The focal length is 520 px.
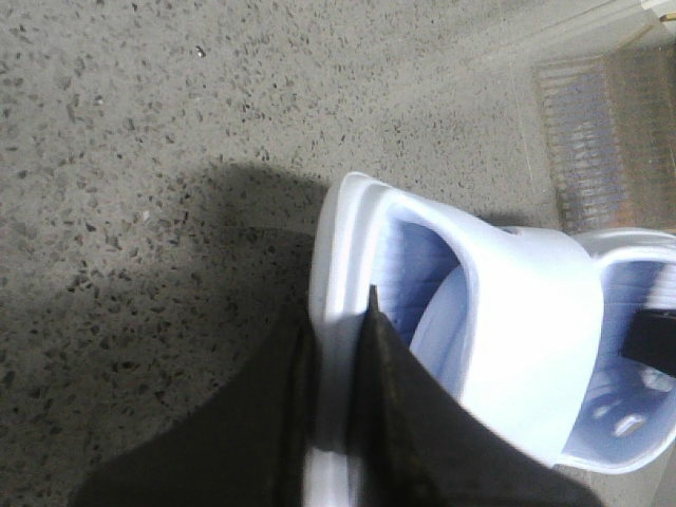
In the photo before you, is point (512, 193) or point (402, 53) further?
point (512, 193)

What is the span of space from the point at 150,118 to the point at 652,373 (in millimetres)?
278

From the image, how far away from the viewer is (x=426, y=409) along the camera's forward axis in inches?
3.03

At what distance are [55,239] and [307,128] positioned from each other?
103 millimetres

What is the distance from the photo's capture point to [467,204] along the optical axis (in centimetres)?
29.4

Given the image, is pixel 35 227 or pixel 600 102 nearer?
pixel 35 227

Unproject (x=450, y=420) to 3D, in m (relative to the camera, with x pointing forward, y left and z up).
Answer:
(0.074, -0.016, -0.027)

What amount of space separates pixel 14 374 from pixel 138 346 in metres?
0.029

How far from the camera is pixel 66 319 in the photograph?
0.409 feet

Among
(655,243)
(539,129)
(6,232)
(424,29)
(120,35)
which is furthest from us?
(539,129)

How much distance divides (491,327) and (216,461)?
106 mm

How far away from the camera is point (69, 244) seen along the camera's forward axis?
5.03 inches

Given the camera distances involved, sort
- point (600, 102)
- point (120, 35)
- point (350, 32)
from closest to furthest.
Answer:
point (120, 35) < point (350, 32) < point (600, 102)

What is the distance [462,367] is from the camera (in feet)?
0.497

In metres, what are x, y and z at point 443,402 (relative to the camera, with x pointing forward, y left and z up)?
(0.080, -0.016, -0.026)

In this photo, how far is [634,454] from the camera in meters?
0.261

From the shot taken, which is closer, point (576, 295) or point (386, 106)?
point (576, 295)

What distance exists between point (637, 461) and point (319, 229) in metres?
0.233

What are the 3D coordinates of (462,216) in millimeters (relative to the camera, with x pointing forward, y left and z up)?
(158, -37, 4)

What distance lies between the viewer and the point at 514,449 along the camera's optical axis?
67 millimetres

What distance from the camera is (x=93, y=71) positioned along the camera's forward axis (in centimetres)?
14.0

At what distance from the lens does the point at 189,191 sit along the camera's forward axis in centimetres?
15.6

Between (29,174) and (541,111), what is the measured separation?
386 mm
